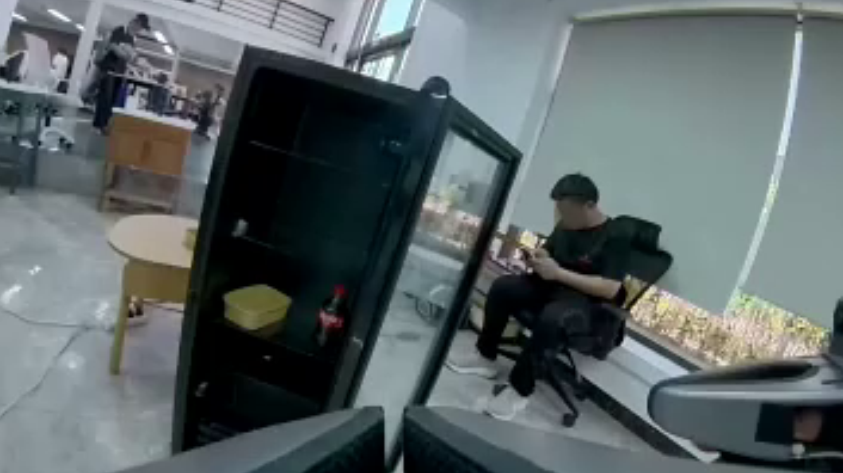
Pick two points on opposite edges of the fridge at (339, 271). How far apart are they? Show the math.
True size ~ 61.1 cm
Edges: (197, 247), (468, 294)
Size in the image = sqrt((468 - 197)**2 + (294 - 247)**2) = 275 px
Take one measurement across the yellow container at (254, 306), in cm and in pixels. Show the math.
True size ~ 14.5 cm
Edges: (225, 308), (287, 308)
Size in the image = 287 - 225 = 62 px
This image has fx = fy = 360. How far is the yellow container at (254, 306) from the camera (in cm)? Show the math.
Distance = focal length * true size / size in the image = 360 * 14.5 / 62 = 84.2 cm
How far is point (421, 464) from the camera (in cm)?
9.3
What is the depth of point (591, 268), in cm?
159.6
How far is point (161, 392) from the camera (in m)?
1.003
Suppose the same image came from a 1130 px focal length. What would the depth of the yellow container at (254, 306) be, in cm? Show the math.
Distance = focal length * true size / size in the image = 1130 * 14.5 / 62 = 264.3 cm
